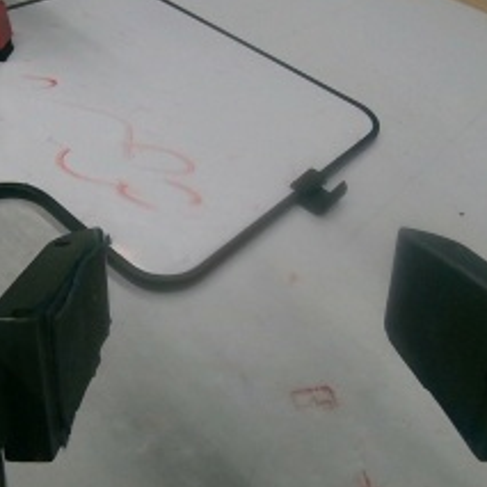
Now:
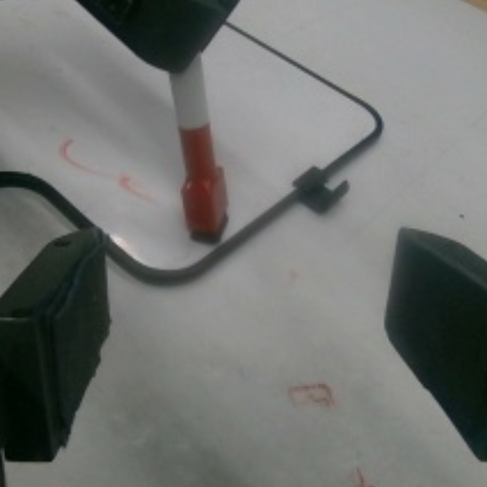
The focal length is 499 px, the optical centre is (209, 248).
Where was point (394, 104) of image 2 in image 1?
[390, 104]
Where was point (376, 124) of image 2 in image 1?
[372, 125]
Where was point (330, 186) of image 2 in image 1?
[328, 187]
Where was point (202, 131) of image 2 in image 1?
moved
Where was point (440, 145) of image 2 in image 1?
[437, 143]
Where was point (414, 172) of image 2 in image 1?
[413, 171]
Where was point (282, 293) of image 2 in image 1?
[282, 296]
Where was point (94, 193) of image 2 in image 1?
[92, 201]
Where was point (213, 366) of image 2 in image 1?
[215, 371]
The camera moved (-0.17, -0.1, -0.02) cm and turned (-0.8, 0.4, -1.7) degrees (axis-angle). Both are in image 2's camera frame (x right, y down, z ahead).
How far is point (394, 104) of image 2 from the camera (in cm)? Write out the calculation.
Match in image 1: (390, 104)
Lens distortion: small
With the camera's turn undone = (390, 104) rotated by (0.8, -0.4, 1.7) degrees = (391, 102)
Parallax in x = 391 - 394 = -3 px, too small to triangulate
Estimated depth ≈ 27.0 cm
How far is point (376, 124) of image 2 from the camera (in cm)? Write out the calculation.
Match in image 1: (372, 125)
Lens distortion: small
With the camera's turn undone = (372, 125) rotated by (0.8, -0.4, 1.7) degrees = (372, 123)
Parallax in x = 372 - 376 = -4 px, too small to triangulate
Estimated depth ≈ 24.8 cm
